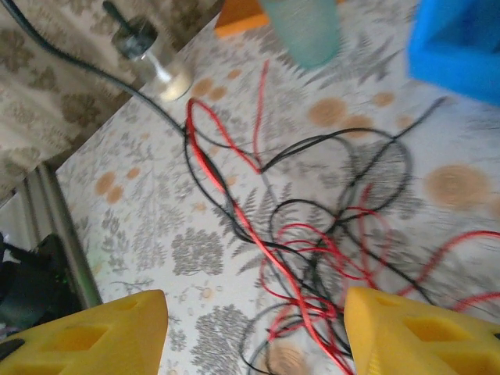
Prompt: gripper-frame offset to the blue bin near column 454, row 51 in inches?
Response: You'd move 6.1 inches right, 2.7 inches up and 7.2 inches forward.

